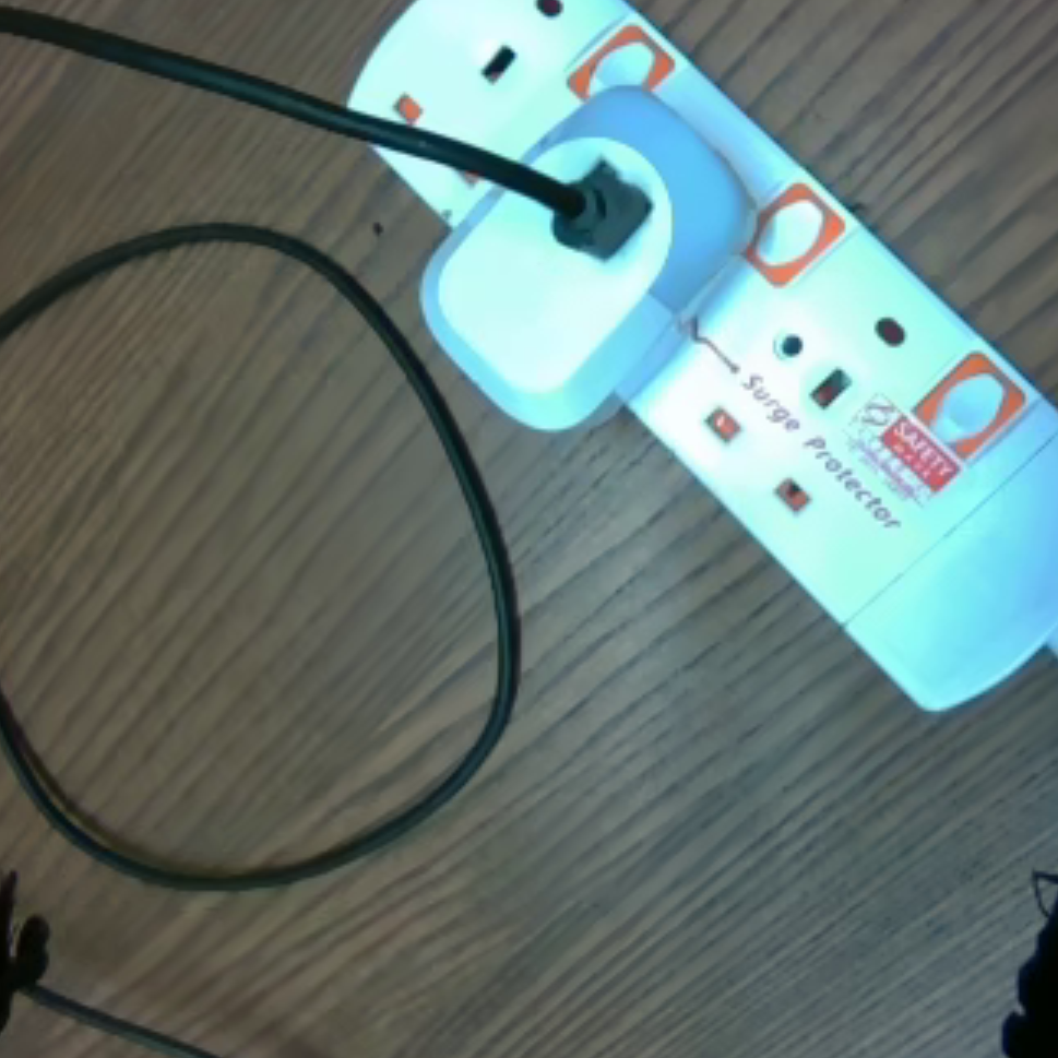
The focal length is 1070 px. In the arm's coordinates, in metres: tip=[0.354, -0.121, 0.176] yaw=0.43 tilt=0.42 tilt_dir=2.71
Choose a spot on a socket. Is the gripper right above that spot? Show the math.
Socket: pixel (931, 519)
Going straight down, the gripper lands at: (734, 600)
Gap right in the image ≈ 0.045 m
Gap up in the image ≈ 0.024 m
Image right, in the arm's axes = (cos(yaw), sin(yaw)) = (cos(0.43), sin(0.43)) = (0.909, 0.417)
Image up, in the arm's axes = (-sin(yaw), cos(yaw)) = (-0.417, 0.909)
Move = gap right × image right + gap up × image up = 0.045 × (0.909, 0.417) + 0.024 × (-0.417, 0.909) = (0.031, 0.041) m
Target = tip + move = (0.354, -0.121) + (0.031, 0.041) = (0.385, -0.080) m
Length of the move = √(0.031² + 0.041²) = 0.051 m
Lined up (within 0.02 m)? 0.051 ≥ 0.02, so no
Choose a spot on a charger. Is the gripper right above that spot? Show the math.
Charger: pixel (604, 204)
Going straight down, the gripper lands at: (734, 600)
Gap right in the image ≈ -0.020 m
Gap up in the image ≈ 0.086 m
Image right, in the arm's axes = (cos(yaw), sin(yaw)) = (cos(0.43), sin(0.43)) = (0.909, 0.417)
Image up, in the arm's axes = (-sin(yaw), cos(yaw)) = (-0.417, 0.909)
Move = gap right × image right + gap up × image up = -0.020 × (0.909, 0.417) + 0.086 × (-0.417, 0.909) = (-0.054, 0.070) m
Target = tip + move = (0.354, -0.121) + (-0.054, 0.070) = (0.300, -0.051) m
Length of the move = √((-0.054)² + 0.070²) = 0.088 m
Lined up (within 0.02 m)? 0.088 ≥ 0.02, so no
